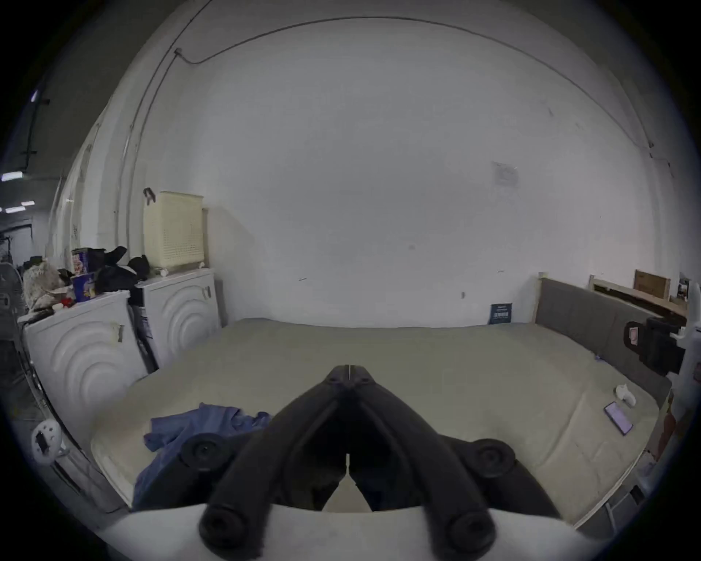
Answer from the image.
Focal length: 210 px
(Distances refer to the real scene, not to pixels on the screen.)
1. How far is point (x=487, y=222) located from point (x=211, y=167)? A rough figure will do.
Just about 193cm.
2. How far off is point (x=196, y=180) from whoever took this picture? A rough figure will do.
Estimated at 119cm.
3. what depth is point (x=463, y=277) at
A rough figure will do.
112cm or so.
4. point (x=487, y=222) further than 300cm from cam
No
5. Which is the more faraway one, point (x=203, y=365) or point (x=211, y=167)?
Point (x=211, y=167) is further away.
6. Which one's nearer, point (x=184, y=256) or point (x=510, y=355)?
That would be point (x=510, y=355).
